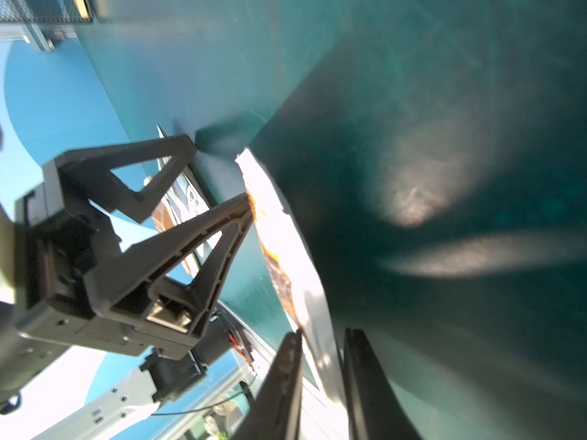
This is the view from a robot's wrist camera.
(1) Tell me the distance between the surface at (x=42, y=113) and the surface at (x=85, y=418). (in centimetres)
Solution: 66.8
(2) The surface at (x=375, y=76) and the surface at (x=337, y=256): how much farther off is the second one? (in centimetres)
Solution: 4.5
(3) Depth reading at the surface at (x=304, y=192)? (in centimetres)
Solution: 10.7
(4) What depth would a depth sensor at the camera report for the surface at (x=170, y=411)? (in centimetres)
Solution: 75.0
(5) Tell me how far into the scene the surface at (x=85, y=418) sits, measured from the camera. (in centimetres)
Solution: 40.0
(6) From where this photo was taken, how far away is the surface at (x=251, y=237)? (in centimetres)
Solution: 19.3
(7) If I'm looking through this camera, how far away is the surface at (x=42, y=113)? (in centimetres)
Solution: 66.7
